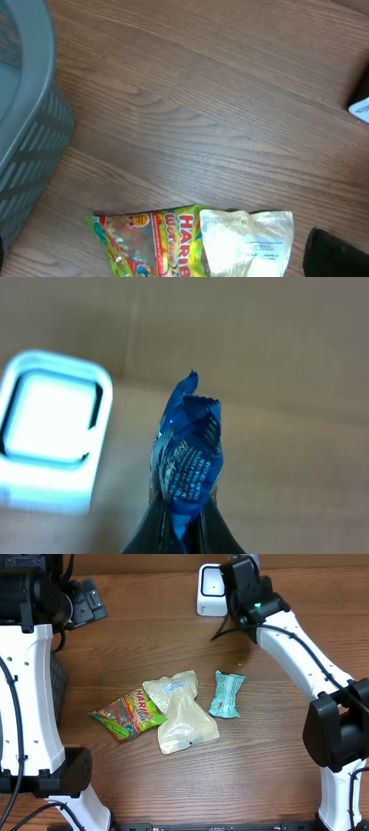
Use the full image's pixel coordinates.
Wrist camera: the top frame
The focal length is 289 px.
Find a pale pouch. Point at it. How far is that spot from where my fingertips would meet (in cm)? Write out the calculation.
Where the fingertips would meet: at (148, 245), depth ≈ 9.5 cm
Pale pouch: at (246, 247), depth ≈ 38.1 cm
Ahead = object depth - fingertip depth = 38.1 - 9.5 = 28.6 cm
Right of the fingertips ≈ 12.9 cm
Down from the fingertips ≈ 10.5 cm
Distance = √(ahead² + right² + down²) = √(28.6² + 12.9² + 10.5²) = 33.1 cm
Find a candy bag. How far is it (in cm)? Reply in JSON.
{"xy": [149, 247], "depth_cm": 39.4}
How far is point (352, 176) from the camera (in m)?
0.44
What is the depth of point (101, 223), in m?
0.41
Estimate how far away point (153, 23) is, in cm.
44.9
